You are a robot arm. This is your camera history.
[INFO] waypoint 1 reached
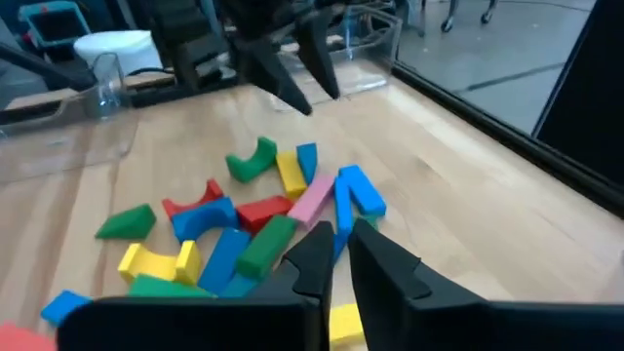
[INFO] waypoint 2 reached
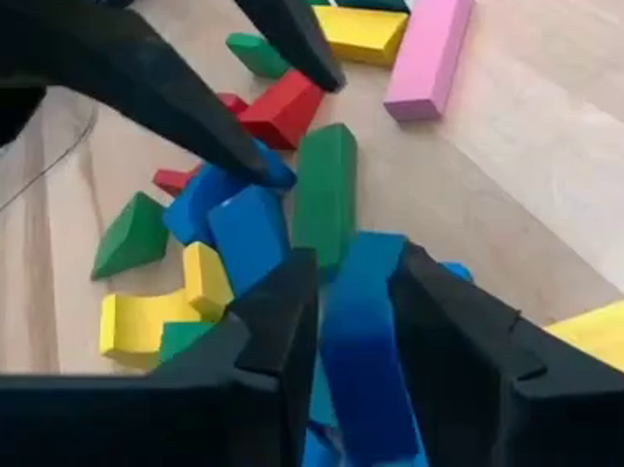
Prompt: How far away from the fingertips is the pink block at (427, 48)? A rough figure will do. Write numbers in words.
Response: sixteen centimetres

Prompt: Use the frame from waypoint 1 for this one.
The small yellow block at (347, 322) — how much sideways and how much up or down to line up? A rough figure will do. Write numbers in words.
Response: one centimetre right, thirteen centimetres down

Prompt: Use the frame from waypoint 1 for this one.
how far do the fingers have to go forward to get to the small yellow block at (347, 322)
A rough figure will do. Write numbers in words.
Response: nine centimetres

